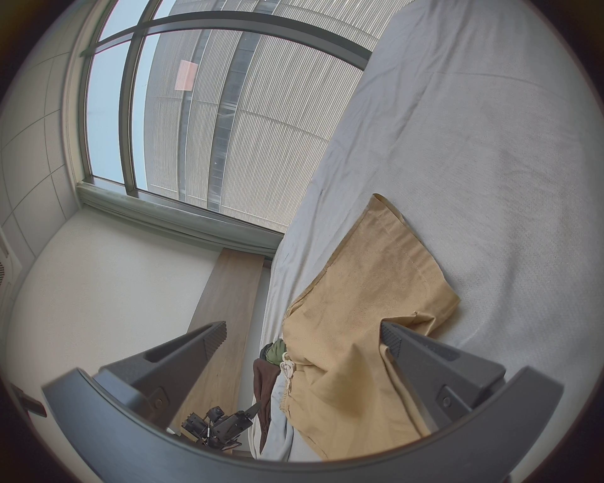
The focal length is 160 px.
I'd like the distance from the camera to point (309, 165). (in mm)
1055 millimetres
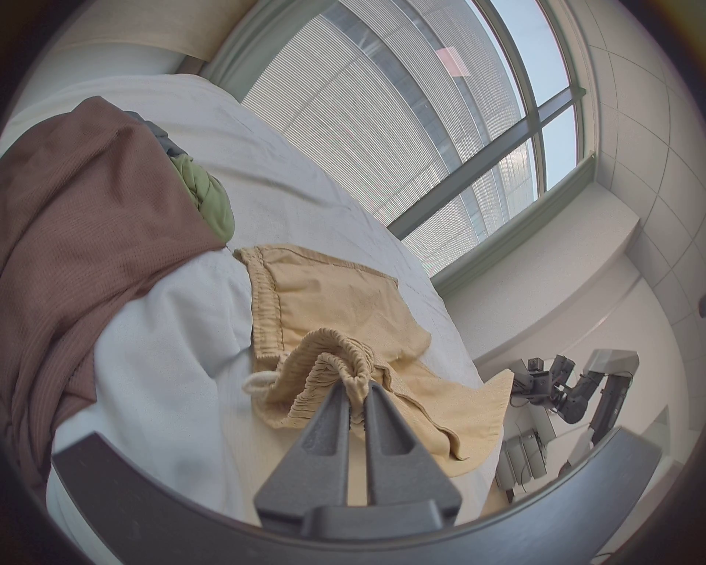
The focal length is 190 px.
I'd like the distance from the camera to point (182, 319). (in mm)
97 millimetres
